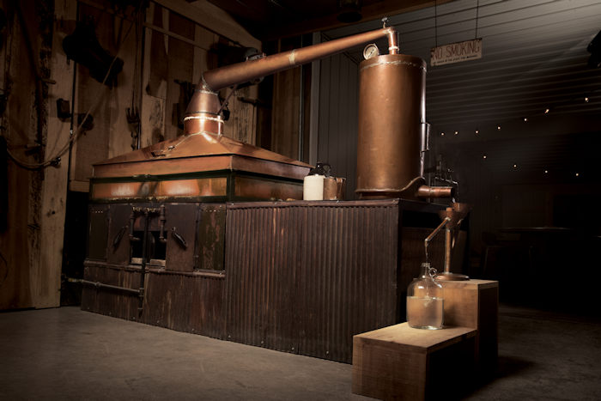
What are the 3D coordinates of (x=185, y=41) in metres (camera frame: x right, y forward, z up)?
(-1.35, 5.83, 1.86)

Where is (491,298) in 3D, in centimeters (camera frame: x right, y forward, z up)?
(113, 295, -58)

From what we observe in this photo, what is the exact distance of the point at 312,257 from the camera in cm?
316

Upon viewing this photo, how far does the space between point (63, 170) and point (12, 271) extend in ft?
3.34

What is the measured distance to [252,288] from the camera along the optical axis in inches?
134

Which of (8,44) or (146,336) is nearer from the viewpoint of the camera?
(146,336)

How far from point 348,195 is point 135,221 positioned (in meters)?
4.33

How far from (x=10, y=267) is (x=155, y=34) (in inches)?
112

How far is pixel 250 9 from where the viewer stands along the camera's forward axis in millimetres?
6480

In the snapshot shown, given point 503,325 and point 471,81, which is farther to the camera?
point 471,81

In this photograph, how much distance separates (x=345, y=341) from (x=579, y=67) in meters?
8.02

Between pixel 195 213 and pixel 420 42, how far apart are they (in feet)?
17.1

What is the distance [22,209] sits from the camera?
4414 mm

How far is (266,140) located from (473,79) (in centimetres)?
488

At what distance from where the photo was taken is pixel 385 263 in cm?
284

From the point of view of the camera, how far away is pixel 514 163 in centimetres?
1839

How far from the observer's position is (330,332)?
9.89 ft

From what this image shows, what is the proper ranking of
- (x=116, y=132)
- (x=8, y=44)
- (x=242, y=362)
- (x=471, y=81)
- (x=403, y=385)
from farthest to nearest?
(x=471, y=81)
(x=116, y=132)
(x=8, y=44)
(x=242, y=362)
(x=403, y=385)

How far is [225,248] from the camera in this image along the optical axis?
361 centimetres

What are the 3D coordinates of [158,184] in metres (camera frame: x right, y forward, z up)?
(-1.17, 4.10, 0.13)

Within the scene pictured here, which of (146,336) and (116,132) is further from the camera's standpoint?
(116,132)

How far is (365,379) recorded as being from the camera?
236 centimetres

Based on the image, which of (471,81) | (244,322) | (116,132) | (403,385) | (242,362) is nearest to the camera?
(403,385)
